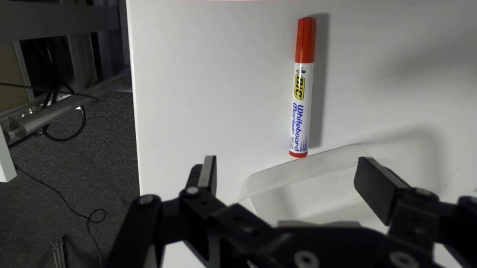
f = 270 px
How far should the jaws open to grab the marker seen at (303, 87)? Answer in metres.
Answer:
0.017 m
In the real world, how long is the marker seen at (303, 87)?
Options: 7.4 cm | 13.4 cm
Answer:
13.4 cm
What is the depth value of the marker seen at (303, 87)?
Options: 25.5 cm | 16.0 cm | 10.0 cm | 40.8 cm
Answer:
25.5 cm
